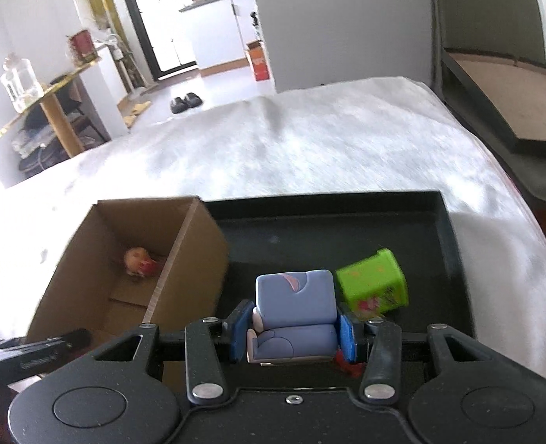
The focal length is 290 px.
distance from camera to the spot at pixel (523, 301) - 191 mm.
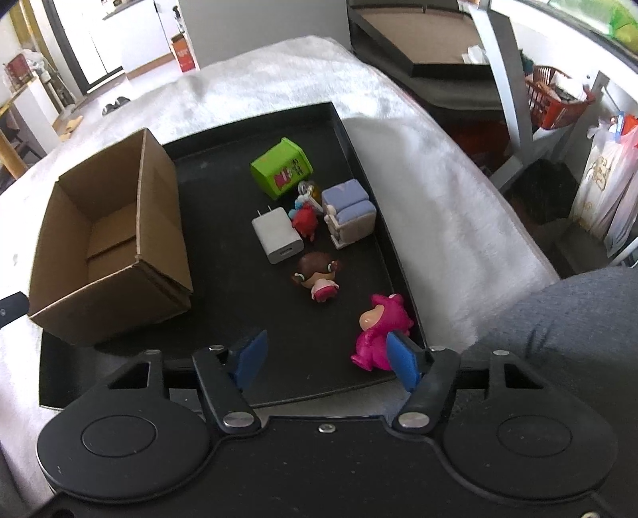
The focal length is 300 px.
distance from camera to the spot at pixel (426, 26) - 564 mm.
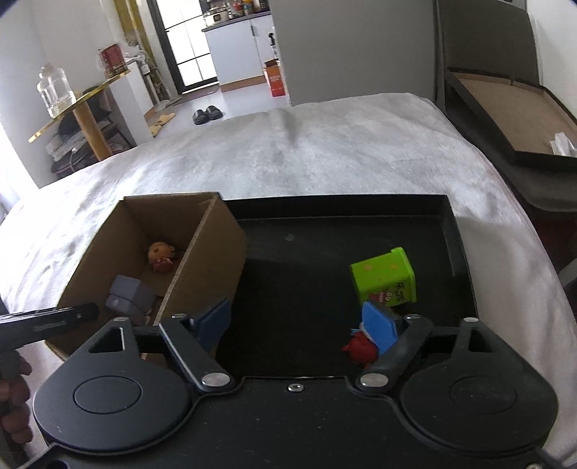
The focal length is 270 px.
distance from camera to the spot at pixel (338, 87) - 1365 mm.
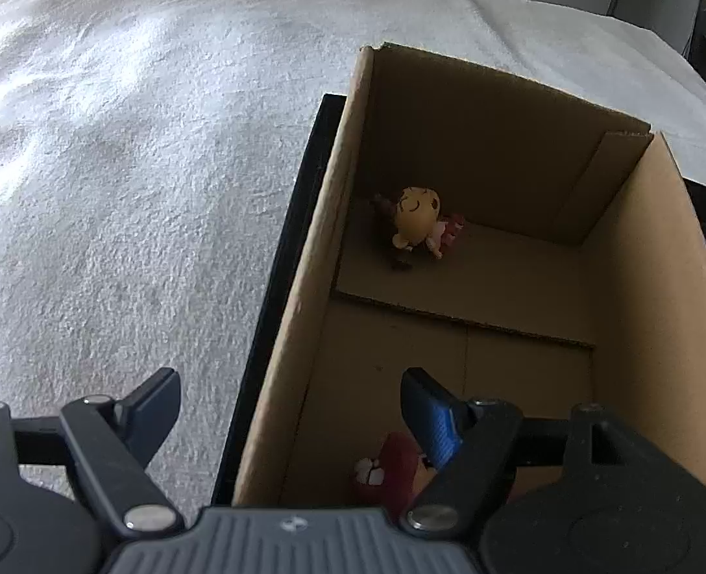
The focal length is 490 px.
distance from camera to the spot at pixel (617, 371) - 195 mm.
